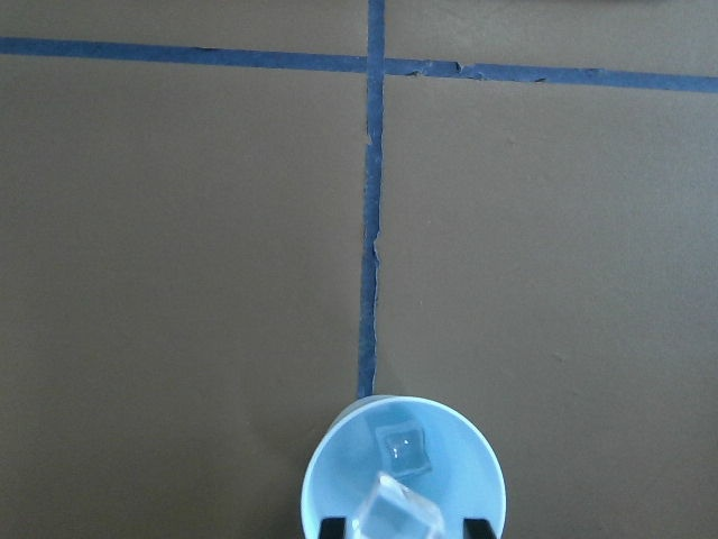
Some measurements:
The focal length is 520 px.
Operator: Can you tell how far pixel column 432, row 458 is from the camera?
Robot: 26 centimeters.
Operator: How far from the camera would you say pixel column 461, row 442 is?
Robot: 22 centimeters.
Operator: From this vantage point, how far off is pixel column 373, row 34?
Robot: 30 centimeters.
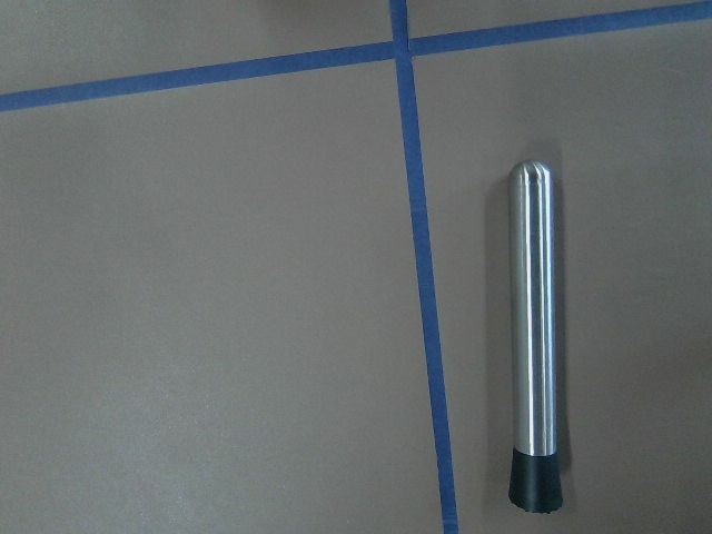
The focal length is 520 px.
Operator: Can you tell how far pixel column 131, row 83 is from the camera?
Robot: 31 centimeters.
Operator: How far from the camera would you say pixel column 439, row 500 is?
Robot: 34 centimeters.
Operator: From this vantage point, how far off is pixel column 90, row 274?
Robot: 32 centimeters.
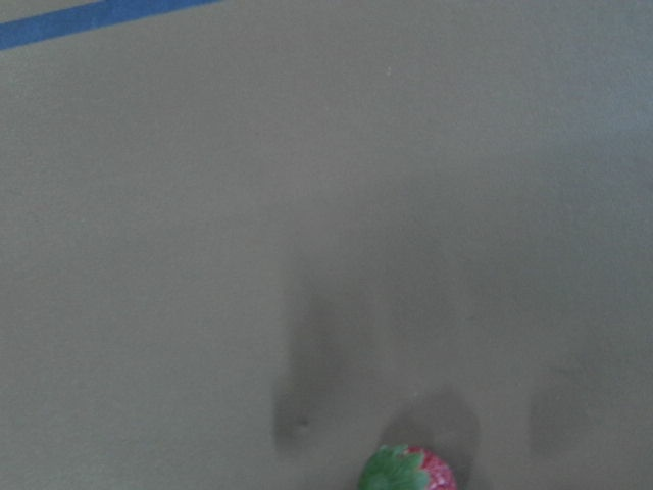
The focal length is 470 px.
Operator: Can you tell how far pixel column 257, row 140 is from the camera?
Robot: 17 centimeters.
Operator: How far from the camera would you say pixel column 28, row 262 is?
Robot: 17 centimeters.
Operator: From this vantage point, how far off is pixel column 565, row 320?
Robot: 17 centimeters.
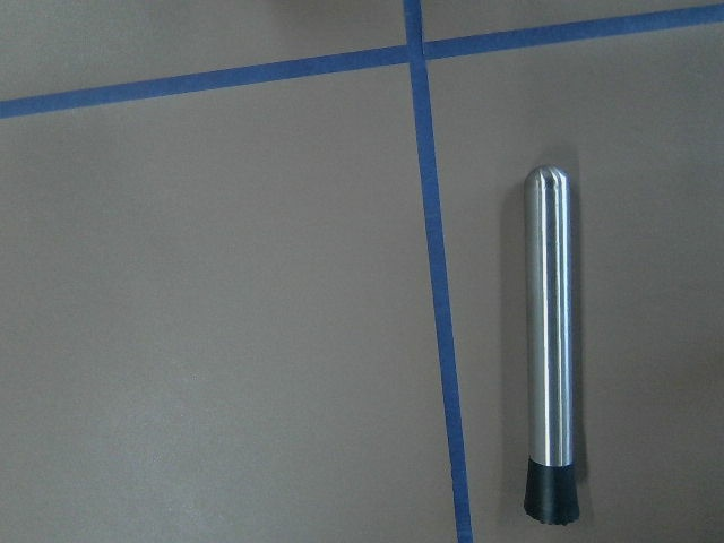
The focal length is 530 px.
Operator: Can you tell how far pixel column 672, row 498 is from the camera?
Robot: 33 centimeters.
Operator: How far from the camera would you say pixel column 195, row 126 is?
Robot: 31 centimeters.
Operator: From this vantage point, how far off is pixel column 239, row 425?
Robot: 34 centimeters.
